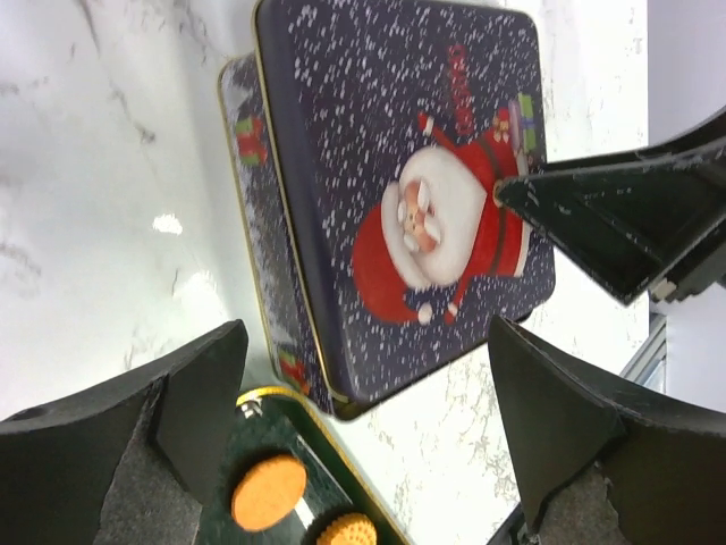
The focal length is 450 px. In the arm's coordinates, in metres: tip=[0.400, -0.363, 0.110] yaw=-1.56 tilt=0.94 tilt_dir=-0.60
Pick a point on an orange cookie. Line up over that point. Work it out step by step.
Orange cookie: at (270, 488)
Going straight down, the gripper lands at: (300, 307)
Gap right in the image ≈ 0.004 m
Gap up in the image ≈ -0.110 m
Image right, in the arm's axes = (cos(yaw), sin(yaw)) = (cos(-1.56), sin(-1.56)) = (0.011, -1.000)
Image up, in the arm's axes = (-sin(yaw), cos(yaw)) = (1.000, 0.011)
Move = gap right × image right + gap up × image up = 0.004 × (0.011, -1.000) + (-0.110) × (1.000, 0.011) = (-0.110, -0.005) m
New position = tip + move = (0.400, -0.363) + (-0.110, -0.005) = (0.290, -0.368) m
Length of the move = √((-0.110)² + (-0.005)²) = 0.110 m
Lined up to begin with (within 0.02 m)? 0.110 ≥ 0.02, so no
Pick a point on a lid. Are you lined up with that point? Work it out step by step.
Lid: at (414, 112)
Going straight down, the gripper lands at: (300, 307)
Gap right in the image ≈ 0.051 m
Gap up in the image ≈ 0.080 m
Image right, in the arm's axes = (cos(yaw), sin(yaw)) = (cos(-1.56), sin(-1.56)) = (0.011, -1.000)
Image up, in the arm's axes = (-sin(yaw), cos(yaw)) = (1.000, 0.011)
Move = gap right × image right + gap up × image up = 0.051 × (0.011, -1.000) + 0.080 × (1.000, 0.011) = (0.081, -0.050) m
New position = tip + move = (0.400, -0.363) + (0.081, -0.050) = (0.481, -0.413) m
Length of the move = √(0.081² + (-0.050)²) = 0.095 m
Lined up (within 0.02 m)? 0.095 ≥ 0.02, so no
